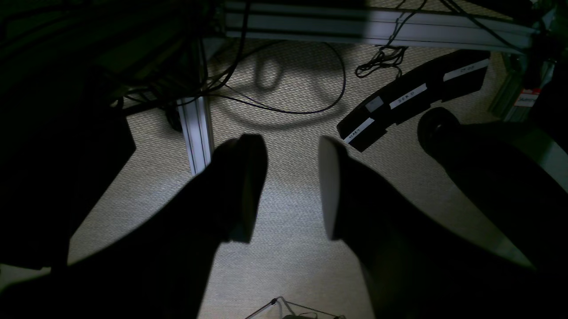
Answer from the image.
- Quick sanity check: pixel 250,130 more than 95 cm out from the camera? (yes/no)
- No.
